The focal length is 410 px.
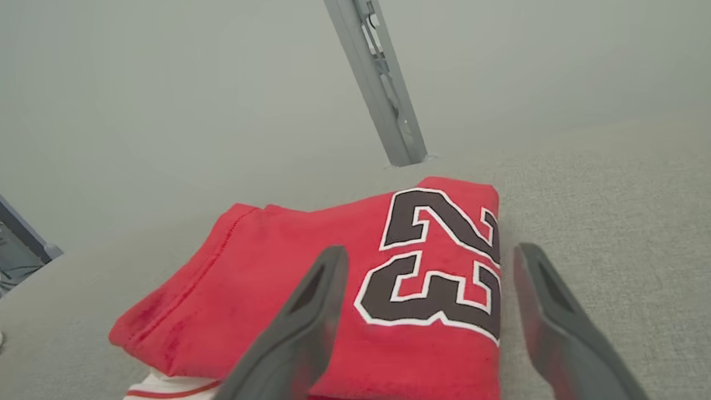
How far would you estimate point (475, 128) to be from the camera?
662 millimetres

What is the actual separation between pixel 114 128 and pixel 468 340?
898 mm

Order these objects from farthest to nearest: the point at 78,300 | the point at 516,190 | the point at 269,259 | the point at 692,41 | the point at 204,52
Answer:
the point at 204,52 > the point at 692,41 > the point at 78,300 > the point at 516,190 > the point at 269,259

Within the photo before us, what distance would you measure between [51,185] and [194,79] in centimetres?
50.5

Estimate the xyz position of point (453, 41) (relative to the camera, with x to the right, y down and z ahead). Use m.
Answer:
(0.144, -0.234, 0.601)

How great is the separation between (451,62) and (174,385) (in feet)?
1.800

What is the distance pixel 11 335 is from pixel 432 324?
1.458ft

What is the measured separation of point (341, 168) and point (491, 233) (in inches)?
22.44

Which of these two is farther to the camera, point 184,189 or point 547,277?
point 184,189

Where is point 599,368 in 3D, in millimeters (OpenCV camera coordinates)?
(41, 28, 62)

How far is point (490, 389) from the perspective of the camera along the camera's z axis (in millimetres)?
142

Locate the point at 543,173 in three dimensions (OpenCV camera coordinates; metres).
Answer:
(0.146, -0.022, 0.305)

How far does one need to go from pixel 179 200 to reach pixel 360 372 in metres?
0.859

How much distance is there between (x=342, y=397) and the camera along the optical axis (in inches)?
6.32

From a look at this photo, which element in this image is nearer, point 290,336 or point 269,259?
point 290,336

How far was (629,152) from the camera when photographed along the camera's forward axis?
28.5 centimetres

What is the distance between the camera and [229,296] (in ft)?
0.746

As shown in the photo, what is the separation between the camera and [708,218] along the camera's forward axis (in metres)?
0.198

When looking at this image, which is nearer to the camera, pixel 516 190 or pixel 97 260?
pixel 516 190

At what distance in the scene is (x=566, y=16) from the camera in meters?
0.529

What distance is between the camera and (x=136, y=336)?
0.232 meters

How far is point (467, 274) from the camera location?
0.185 meters

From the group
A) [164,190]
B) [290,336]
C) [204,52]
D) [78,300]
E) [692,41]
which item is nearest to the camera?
[290,336]
